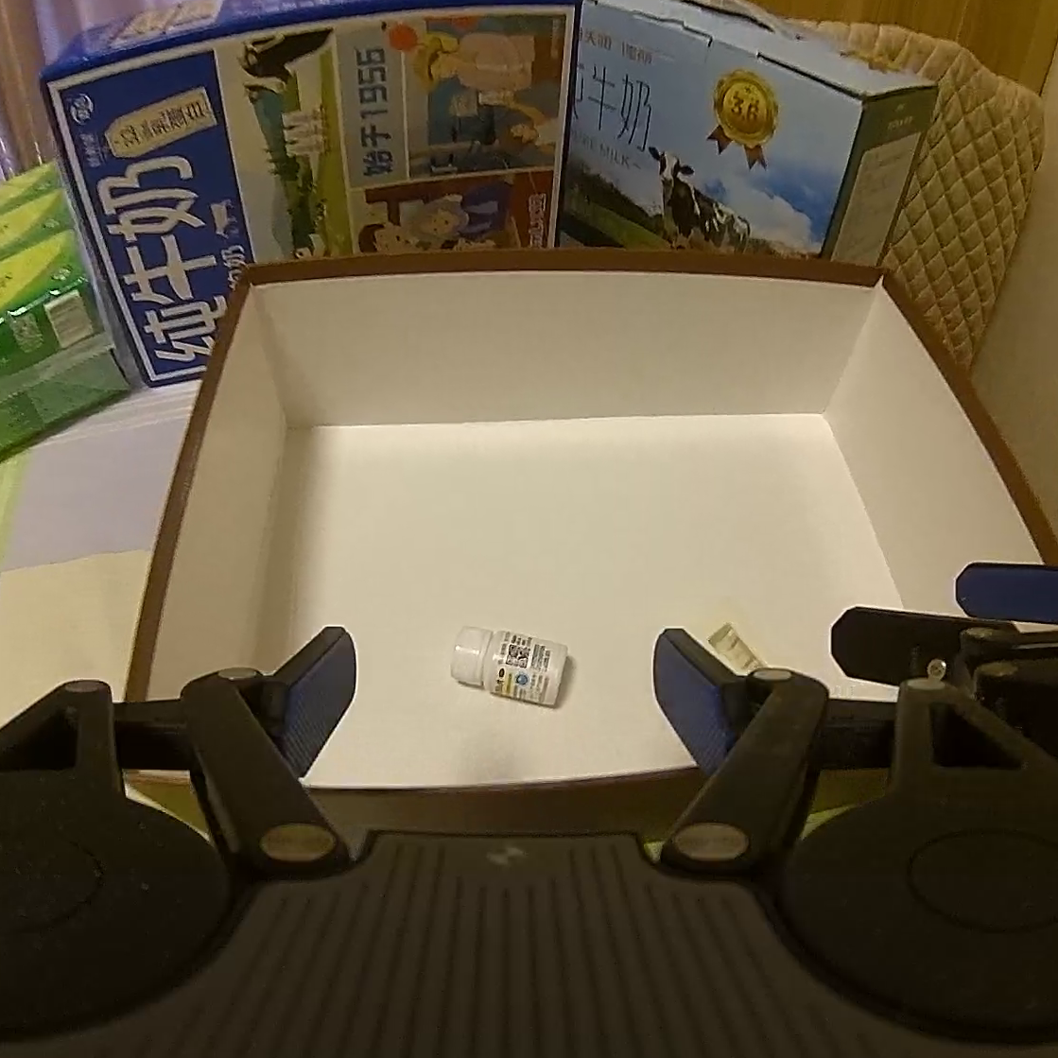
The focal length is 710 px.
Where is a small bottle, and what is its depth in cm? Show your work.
Position in the image: (510, 664)
Opposite edges: (453, 651), (561, 676)
Span in the image = sqrt((561 - 453)^2 + (676 - 651)^2) = 111 px
Actual span: about 4.7 cm
Depth = focal length * actual span / span in the image = 710 * 4.7 / 111 = 30.1 cm
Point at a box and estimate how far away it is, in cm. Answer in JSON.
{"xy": [357, 113], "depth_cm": 32.7}
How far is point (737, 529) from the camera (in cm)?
36.7
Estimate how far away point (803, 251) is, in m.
0.379
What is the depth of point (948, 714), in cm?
7.9
